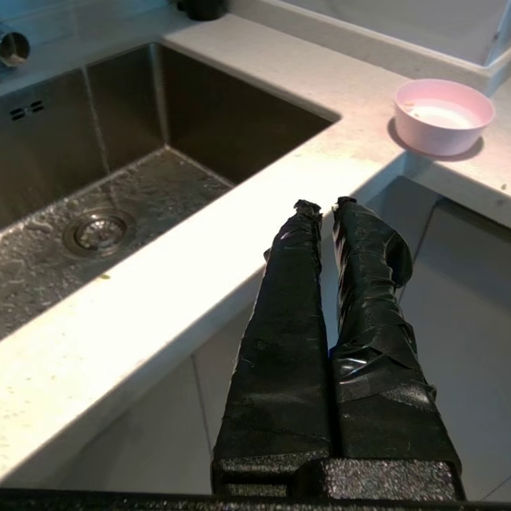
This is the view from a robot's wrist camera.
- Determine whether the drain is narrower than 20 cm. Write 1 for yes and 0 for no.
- 1
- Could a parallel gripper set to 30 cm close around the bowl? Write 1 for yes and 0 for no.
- 1
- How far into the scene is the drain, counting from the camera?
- 74.4 cm
